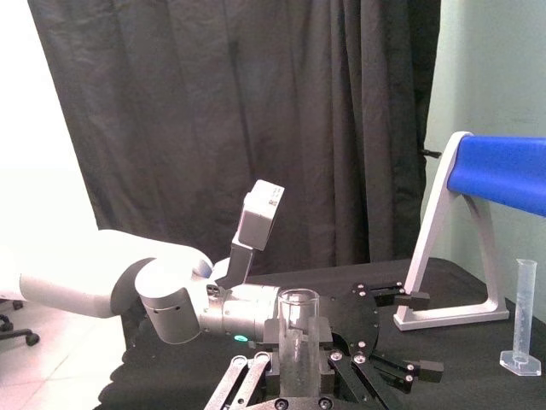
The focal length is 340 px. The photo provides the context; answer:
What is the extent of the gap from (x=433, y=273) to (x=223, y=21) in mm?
960

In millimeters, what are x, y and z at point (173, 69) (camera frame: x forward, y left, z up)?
(1139, 350, 480)

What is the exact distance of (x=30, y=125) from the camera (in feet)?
4.552

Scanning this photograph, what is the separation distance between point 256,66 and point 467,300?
0.902 meters

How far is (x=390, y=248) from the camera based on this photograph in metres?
0.840

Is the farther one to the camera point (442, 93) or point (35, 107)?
point (35, 107)

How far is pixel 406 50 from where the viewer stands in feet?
2.561

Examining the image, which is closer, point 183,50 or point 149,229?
point 183,50

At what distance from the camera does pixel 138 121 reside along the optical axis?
1.217 meters

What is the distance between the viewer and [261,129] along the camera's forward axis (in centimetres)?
113.5

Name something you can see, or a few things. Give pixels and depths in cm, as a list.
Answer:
- tube [297, 332]: 14.4 cm

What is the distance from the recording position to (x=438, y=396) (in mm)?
368

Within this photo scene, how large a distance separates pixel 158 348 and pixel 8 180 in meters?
1.447

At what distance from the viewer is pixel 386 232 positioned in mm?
838

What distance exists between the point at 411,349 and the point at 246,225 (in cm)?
32.8

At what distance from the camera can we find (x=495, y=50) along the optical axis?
877 millimetres

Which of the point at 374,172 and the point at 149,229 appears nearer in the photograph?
the point at 374,172

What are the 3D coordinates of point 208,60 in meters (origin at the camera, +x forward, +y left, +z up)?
(1.105, 0.224, 0.496)
